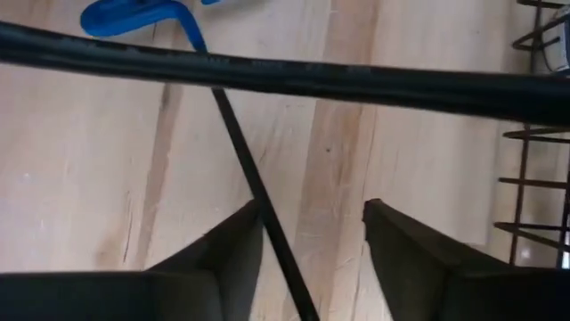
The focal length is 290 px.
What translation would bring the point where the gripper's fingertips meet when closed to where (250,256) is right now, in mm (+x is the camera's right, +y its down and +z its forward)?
(-22, 8, -29)

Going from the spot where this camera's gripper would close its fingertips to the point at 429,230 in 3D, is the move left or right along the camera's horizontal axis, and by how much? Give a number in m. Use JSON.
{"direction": "right", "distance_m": 0.026}

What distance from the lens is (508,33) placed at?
192 mm

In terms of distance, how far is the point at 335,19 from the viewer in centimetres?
17.5

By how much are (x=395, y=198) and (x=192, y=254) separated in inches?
5.88

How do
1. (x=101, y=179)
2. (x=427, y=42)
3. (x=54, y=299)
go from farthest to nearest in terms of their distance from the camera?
1. (x=427, y=42)
2. (x=101, y=179)
3. (x=54, y=299)

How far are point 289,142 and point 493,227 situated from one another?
5.96 inches

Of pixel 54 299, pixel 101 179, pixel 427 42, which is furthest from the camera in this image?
pixel 427 42

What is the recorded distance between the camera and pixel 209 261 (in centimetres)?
6.1

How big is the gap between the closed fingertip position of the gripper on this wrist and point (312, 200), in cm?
6.7

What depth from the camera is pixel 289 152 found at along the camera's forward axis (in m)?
0.173

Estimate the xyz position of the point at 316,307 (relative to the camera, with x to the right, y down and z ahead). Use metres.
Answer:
(0.016, 0.091, 0.178)

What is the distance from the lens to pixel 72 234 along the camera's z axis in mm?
157

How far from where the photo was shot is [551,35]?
6.76 inches

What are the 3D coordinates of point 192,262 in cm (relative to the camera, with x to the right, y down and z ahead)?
(-2.0, 2.1, 6.0)

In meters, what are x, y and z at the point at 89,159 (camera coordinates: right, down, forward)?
(-0.111, -0.001, 0.157)

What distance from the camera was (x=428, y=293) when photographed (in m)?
0.065

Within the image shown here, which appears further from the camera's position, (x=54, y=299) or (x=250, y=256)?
(x=250, y=256)

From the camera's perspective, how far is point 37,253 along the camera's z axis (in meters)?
0.155

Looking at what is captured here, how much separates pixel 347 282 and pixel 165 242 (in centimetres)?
11.3

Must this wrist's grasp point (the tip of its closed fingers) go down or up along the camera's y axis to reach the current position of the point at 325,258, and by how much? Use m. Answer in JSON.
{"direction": "down", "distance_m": 0.042}

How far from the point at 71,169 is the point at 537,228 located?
29.1 cm

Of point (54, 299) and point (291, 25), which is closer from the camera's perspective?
point (54, 299)

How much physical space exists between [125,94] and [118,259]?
0.092 meters

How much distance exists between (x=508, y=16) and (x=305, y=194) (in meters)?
0.181

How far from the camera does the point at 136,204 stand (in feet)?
0.529

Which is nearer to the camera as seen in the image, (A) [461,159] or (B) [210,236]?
(B) [210,236]
